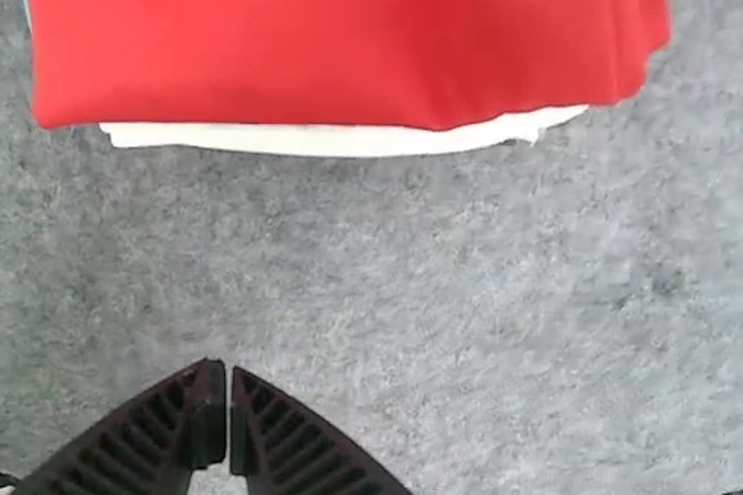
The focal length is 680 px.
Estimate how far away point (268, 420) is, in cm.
11.8
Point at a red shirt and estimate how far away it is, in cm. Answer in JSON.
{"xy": [333, 14], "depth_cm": 15.4}
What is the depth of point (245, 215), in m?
0.238
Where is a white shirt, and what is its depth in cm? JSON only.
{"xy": [321, 140], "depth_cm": 19.4}
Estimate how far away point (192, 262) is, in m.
0.240
